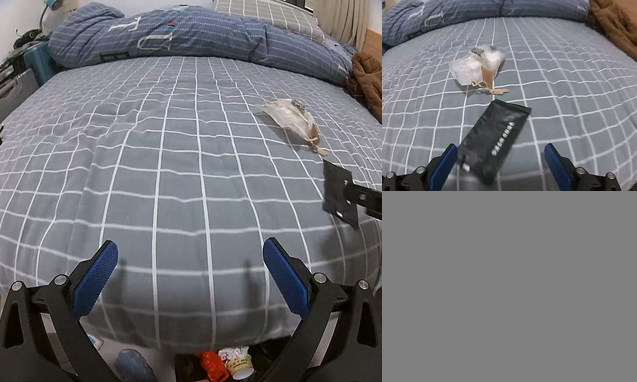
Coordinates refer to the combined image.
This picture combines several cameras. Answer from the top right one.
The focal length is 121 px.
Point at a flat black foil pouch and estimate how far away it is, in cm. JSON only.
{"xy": [497, 138], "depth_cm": 15.1}
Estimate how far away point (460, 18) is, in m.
0.517
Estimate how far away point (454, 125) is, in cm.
17.3
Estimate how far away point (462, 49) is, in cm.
30.8
